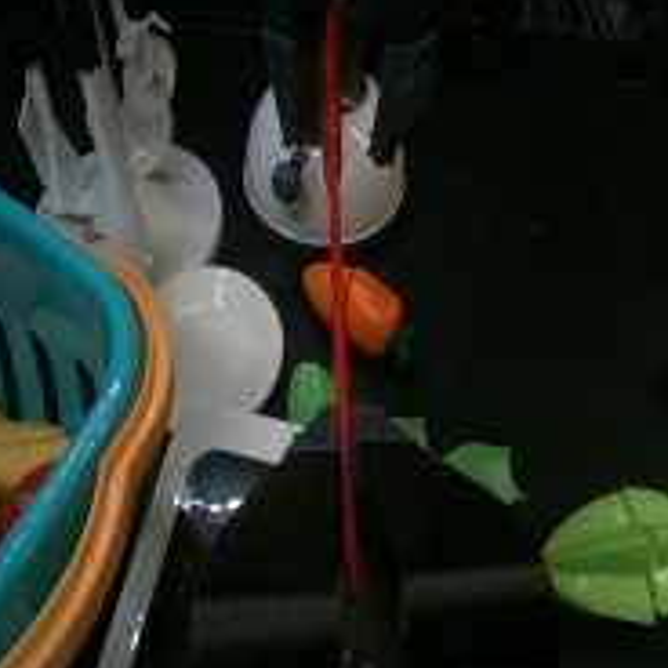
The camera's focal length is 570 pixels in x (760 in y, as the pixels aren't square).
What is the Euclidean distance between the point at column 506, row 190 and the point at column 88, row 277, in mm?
Estimated: 367 mm.
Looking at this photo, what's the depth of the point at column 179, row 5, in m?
Around 0.637 m.
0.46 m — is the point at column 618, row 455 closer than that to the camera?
yep
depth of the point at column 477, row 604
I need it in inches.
I'd say 2.8 in.
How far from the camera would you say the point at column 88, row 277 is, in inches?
Roughly 9.7 in from the viewpoint.
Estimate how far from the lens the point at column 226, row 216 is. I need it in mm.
It's 467 mm away.
